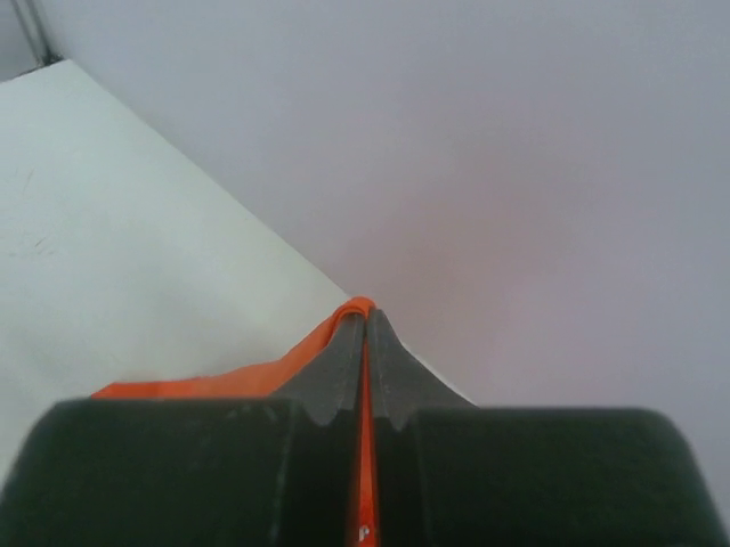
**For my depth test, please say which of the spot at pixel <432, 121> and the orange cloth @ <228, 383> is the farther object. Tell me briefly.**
The orange cloth @ <228, 383>.

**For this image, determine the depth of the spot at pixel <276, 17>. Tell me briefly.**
Roughly 15.6 inches.

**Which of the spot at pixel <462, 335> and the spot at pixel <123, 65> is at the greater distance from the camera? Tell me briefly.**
It's the spot at pixel <123, 65>.

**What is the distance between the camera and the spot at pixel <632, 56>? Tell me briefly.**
Estimated at 10.1 inches.

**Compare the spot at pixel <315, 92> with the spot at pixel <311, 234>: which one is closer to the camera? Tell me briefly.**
The spot at pixel <315, 92> is closest.

